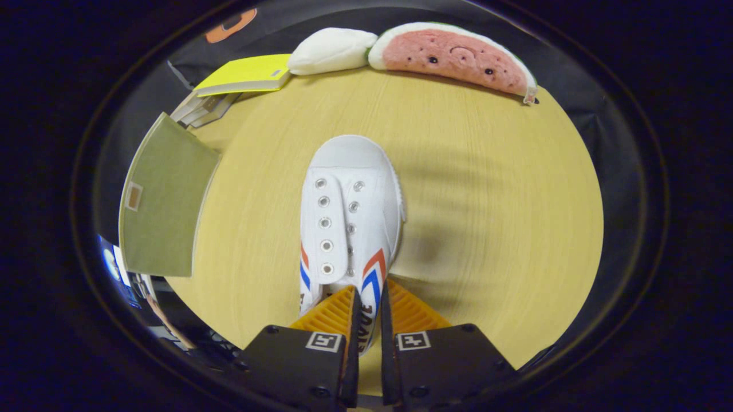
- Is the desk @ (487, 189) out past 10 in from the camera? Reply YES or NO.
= NO
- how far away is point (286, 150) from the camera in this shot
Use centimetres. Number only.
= 21.7
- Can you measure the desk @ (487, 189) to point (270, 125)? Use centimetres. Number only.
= 33.2
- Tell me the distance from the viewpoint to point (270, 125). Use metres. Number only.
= 0.244
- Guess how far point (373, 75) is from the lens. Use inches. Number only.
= 9.7
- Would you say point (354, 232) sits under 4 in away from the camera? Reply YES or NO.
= NO
